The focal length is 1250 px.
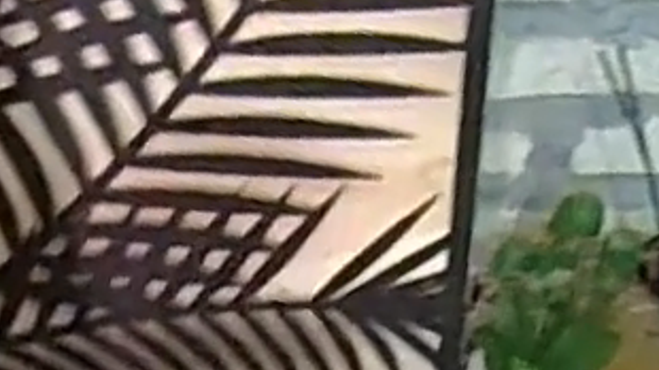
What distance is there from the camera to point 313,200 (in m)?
0.711

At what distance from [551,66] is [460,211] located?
0.325ft

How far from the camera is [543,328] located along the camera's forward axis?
0.724 m

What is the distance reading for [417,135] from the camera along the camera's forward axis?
687 millimetres

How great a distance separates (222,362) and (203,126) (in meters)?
0.163

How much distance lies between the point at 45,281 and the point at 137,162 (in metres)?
0.094

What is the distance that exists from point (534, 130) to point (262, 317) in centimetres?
19.9

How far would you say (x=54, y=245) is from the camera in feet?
2.346

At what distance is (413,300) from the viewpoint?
75.6cm

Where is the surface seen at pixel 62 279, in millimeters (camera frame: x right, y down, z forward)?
(-150, 53, 727)

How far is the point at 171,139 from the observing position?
2.234ft

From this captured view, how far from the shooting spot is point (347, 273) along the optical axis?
0.740 m

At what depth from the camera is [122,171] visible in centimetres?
69.4

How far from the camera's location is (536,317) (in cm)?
72.1

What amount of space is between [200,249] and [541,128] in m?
0.216

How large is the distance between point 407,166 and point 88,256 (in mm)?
187

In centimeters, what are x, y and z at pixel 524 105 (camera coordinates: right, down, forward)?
(11.6, -4.8, 73.8)

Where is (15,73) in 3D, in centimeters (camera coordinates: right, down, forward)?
(-15.9, -5.7, 65.3)
